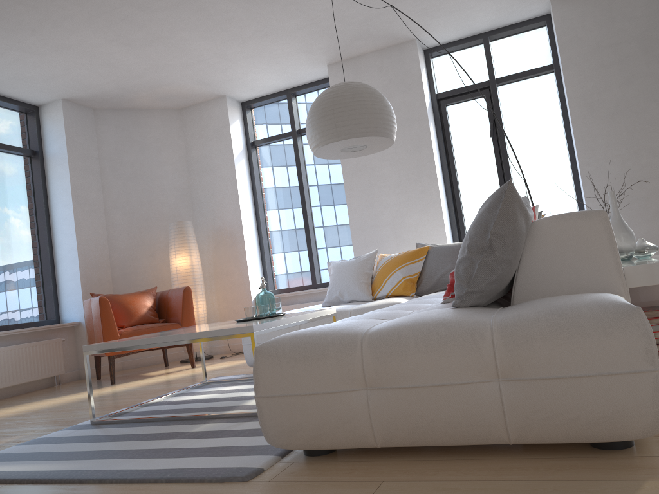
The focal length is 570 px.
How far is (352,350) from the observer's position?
1847mm

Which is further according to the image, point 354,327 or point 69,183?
point 69,183

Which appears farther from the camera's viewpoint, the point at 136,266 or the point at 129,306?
the point at 136,266

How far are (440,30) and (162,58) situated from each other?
2768mm

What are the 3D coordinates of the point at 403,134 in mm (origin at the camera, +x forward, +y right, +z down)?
(5898, 761, -1161)

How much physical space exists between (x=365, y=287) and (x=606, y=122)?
269 centimetres

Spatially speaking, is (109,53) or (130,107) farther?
(130,107)

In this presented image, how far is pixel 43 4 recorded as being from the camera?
433cm

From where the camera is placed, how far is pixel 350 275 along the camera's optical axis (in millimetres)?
4823

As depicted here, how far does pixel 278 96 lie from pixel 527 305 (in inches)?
219

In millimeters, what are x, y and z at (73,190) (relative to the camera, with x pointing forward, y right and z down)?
(6100, -2741, -609)

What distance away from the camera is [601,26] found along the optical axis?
17.1 feet

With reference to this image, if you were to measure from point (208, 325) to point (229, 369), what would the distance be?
146 centimetres

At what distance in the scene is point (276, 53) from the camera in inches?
226

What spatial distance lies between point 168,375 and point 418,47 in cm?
408

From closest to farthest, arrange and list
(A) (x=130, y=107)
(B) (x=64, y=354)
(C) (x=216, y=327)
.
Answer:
1. (C) (x=216, y=327)
2. (B) (x=64, y=354)
3. (A) (x=130, y=107)

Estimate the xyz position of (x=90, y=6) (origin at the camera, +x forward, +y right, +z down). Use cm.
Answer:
(443, -186, -187)

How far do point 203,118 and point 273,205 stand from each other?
1332 millimetres

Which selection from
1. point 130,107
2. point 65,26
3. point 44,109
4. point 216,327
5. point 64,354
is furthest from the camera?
point 130,107

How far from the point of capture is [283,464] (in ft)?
6.37

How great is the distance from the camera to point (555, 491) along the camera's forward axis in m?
1.40

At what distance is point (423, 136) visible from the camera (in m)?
5.82

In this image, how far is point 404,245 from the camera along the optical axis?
5.87 m
